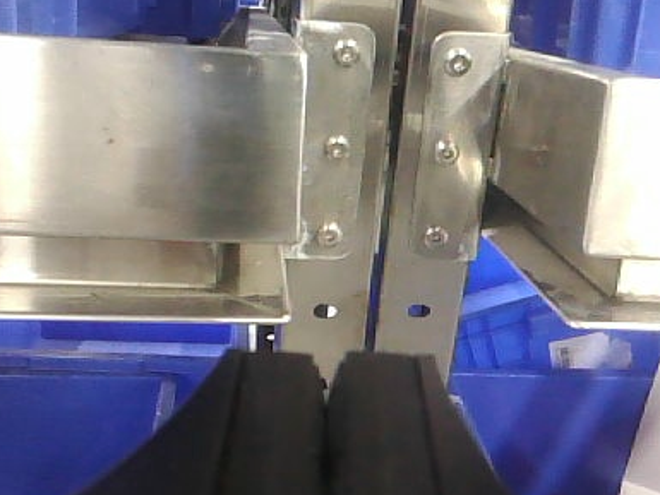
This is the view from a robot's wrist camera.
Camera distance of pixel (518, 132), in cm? 40.4 cm
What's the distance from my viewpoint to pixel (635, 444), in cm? 94.6 cm
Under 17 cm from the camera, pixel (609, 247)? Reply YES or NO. NO
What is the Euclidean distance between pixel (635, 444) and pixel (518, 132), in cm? 65.4 cm
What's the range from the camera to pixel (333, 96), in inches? 16.3 in
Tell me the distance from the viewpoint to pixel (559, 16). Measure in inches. 21.2 in
